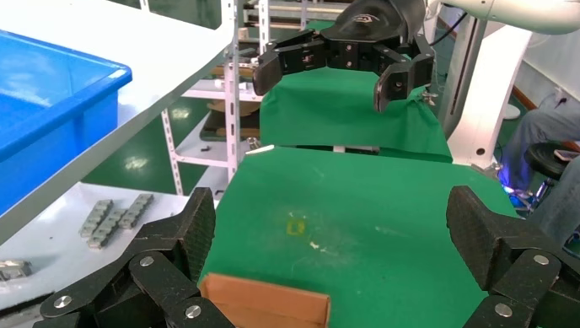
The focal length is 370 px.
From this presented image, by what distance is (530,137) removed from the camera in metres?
1.938

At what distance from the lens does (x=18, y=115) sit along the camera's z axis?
374mm

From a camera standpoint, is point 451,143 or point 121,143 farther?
point 451,143

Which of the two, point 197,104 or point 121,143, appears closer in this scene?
point 121,143

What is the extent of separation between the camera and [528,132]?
6.386 ft

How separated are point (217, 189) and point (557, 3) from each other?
1.661 metres

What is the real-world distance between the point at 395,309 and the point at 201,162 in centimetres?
136.1

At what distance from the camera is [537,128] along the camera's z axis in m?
1.904

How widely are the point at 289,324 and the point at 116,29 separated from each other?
55.5cm

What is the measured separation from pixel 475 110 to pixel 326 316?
1.673 m

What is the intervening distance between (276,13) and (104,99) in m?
2.523

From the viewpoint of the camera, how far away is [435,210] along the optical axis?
2.448 feet

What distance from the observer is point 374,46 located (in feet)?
1.070

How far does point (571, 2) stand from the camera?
50.9 centimetres

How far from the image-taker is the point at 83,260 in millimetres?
738

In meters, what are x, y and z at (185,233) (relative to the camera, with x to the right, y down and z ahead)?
(-0.035, 0.023, 0.124)

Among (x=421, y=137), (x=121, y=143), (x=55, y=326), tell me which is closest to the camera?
(x=55, y=326)

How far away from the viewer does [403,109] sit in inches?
53.89

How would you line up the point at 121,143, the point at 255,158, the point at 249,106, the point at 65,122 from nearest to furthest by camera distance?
1. the point at 65,122
2. the point at 121,143
3. the point at 255,158
4. the point at 249,106

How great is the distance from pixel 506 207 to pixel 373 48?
0.612m

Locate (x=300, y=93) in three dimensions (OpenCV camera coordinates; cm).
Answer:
(4.1, -26.5, 138.6)

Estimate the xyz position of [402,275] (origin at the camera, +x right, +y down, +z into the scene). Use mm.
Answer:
(190, 188, 605)

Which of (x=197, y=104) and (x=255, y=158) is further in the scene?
(x=197, y=104)
